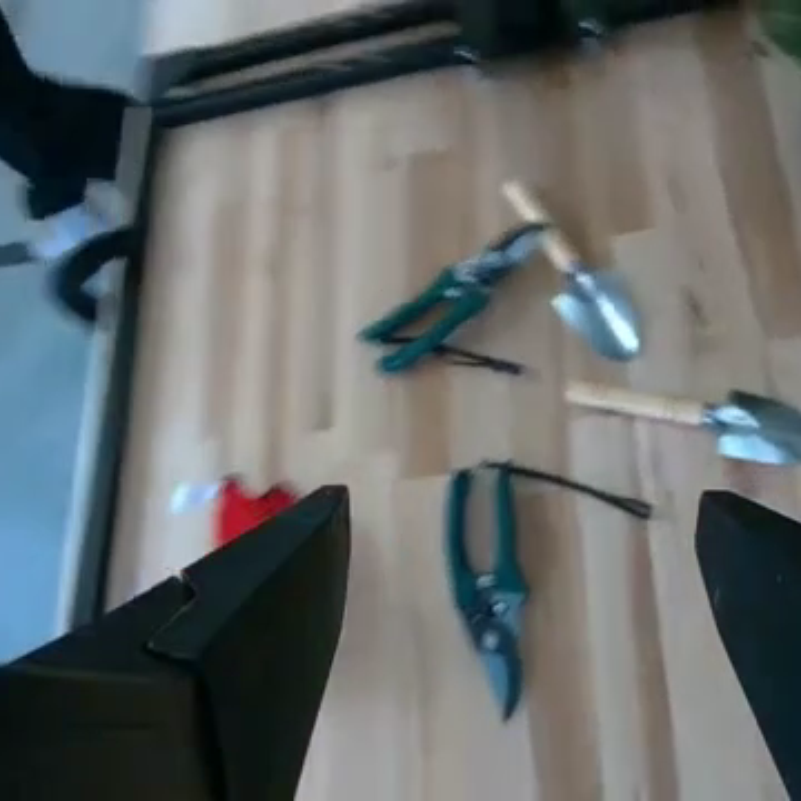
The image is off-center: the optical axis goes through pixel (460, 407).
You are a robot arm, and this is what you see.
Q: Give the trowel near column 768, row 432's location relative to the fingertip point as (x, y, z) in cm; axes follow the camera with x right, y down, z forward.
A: (19.3, -0.2, 36.2)
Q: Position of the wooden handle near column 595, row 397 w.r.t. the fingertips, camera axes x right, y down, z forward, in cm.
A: (8.5, -2.6, 39.2)
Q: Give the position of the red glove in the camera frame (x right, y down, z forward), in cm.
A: (-15.8, 6.5, 50.7)
